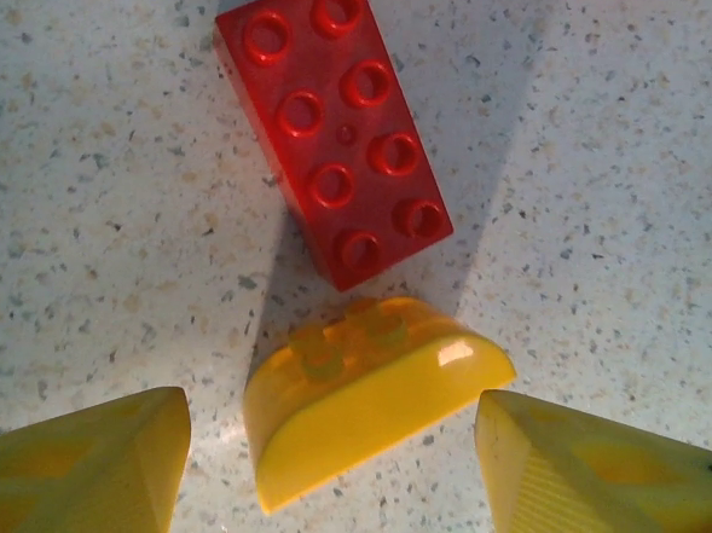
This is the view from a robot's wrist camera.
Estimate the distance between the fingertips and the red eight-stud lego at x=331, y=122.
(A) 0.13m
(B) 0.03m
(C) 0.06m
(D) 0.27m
(C)
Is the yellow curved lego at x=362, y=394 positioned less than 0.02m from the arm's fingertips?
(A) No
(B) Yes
(B)
